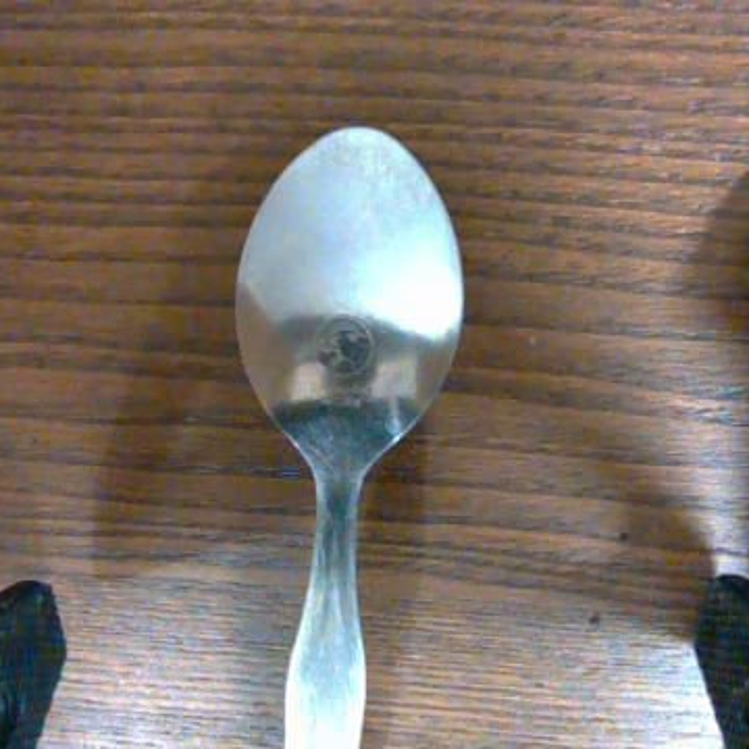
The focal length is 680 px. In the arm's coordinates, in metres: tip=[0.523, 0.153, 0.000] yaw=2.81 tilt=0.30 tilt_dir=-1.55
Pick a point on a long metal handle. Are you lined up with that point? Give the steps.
Long metal handle: at (325, 679)
Spot straight below the gripper: (383, 588)
Gap right in the picture: about -0.009 m
Gap up in the picture: about -0.011 m
Picture right, in the arm's axes = (cos(yaw), sin(yaw)) = (cos(2.81), sin(2.81)) = (-0.946, 0.326)
Picture up, in the arm's axes = (-sin(yaw), cos(yaw)) = (-0.326, -0.946)
Move = gap right * picture right + gap up * picture up = -0.009 * (-0.946, 0.326) + (-0.011) * (-0.326, -0.946) = (0.012, 0.007) m
Goal = tip + move = (0.523, 0.153) + (0.012, 0.007) = (0.535, 0.160) m
Distance to move = sqrt(0.012^2 + 0.007^2) = 0.014 m
Lined up (within 0.02 m)? 0.014 < 0.02, so yes
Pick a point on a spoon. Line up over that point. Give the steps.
Spoon: at (348, 294)
Spot straight below the gripper: (383, 588)
Gap right in the picture: about -0.004 m
Gap up in the picture: about 0.045 m
Picture right, in the arm's axes = (cos(yaw), sin(yaw)) = (cos(2.81), sin(2.81)) = (-0.946, 0.326)
Picture up, in the arm's axes = (-sin(yaw), cos(yaw)) = (-0.326, -0.946)
Move = gap right * picture right + gap up * picture up = -0.004 * (-0.946, 0.326) + 0.045 * (-0.326, -0.946) = (-0.011, -0.044) m
Goal = tip + move = (0.523, 0.153) + (-0.011, -0.044) = (0.512, 0.109) m
Distance to move = sqrt((-0.011)^2 + (-0.044)^2) = 0.045 m
Lined up already (within 0.02 m)? 0.045 >= 0.02, so no
